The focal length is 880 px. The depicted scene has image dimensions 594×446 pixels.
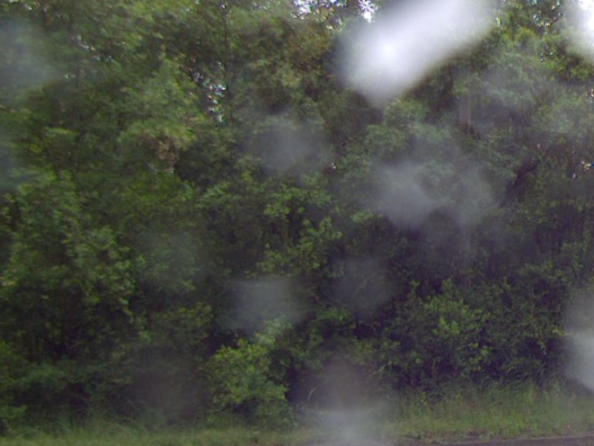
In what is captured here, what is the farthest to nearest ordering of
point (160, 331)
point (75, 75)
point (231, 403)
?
point (231, 403) > point (160, 331) > point (75, 75)

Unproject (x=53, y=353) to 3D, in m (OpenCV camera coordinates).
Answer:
(-2.50, 1.36, 10.26)

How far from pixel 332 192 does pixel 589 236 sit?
3.81 meters

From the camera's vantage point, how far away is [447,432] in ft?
31.1

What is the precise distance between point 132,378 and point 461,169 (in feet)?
16.8

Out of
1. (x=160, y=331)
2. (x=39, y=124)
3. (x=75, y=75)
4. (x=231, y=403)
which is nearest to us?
(x=39, y=124)

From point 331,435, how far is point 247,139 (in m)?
3.62

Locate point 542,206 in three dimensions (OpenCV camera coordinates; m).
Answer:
(3.45, -0.27, 12.31)

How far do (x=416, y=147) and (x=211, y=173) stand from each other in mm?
2249

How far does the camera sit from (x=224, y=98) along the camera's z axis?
1136 cm

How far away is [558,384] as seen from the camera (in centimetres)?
1178

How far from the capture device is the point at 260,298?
11561 mm

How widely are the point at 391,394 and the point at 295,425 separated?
1.56 m

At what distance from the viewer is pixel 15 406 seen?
10158mm

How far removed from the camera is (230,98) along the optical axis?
36.0 feet

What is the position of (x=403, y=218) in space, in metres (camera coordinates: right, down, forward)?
(1.56, -0.08, 13.22)

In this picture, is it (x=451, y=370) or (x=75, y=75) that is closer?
(x=75, y=75)

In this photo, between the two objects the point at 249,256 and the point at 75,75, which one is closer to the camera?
the point at 75,75

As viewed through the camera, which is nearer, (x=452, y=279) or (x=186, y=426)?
(x=186, y=426)

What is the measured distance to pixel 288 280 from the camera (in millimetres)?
12674

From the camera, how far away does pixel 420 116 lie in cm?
1172

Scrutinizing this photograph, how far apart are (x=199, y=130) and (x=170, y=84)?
59cm

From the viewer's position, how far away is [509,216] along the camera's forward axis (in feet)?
40.0
